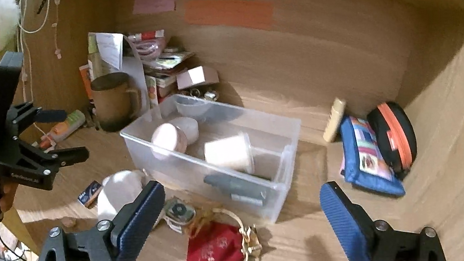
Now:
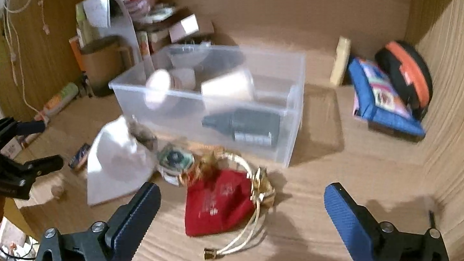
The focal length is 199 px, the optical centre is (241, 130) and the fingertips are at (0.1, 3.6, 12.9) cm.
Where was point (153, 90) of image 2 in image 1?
[161, 148]
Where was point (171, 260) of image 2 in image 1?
out of view
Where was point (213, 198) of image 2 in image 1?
[210, 248]
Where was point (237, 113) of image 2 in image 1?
[235, 178]
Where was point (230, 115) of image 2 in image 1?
[229, 177]
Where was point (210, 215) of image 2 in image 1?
out of view
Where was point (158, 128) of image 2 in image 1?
[164, 177]
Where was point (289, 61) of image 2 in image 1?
[286, 123]
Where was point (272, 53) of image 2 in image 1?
[270, 114]
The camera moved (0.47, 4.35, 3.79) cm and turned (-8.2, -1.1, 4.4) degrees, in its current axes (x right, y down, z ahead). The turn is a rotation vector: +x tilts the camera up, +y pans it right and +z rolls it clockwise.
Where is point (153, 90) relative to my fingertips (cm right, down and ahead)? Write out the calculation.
Match in image 1: (161, 148)
Lens distortion: too large to triangulate
Estimated depth ≈ 20.9 cm
Right of the camera ≈ -10.0 cm
Down from the camera ≈ -4.6 cm
Offset = (right, down, depth) - fingertips = (-10.0, -4.6, 20.9) - (0.1, 3.6, 12.9) = (-10.1, -8.2, 8.0) cm
Between the fingers? no
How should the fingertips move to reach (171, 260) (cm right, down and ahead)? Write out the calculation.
Match in image 1: out of view, so can't triangulate
Estimated depth ≈ 13.9 cm
Right of the camera ≈ -6.1 cm
Down from the camera ≈ 11.4 cm
Offset = (right, down, depth) - fingertips = (-6.1, 11.4, 13.9) - (0.1, 3.6, 12.9) = (-6.2, 7.8, 1.0) cm
Between the fingers? no
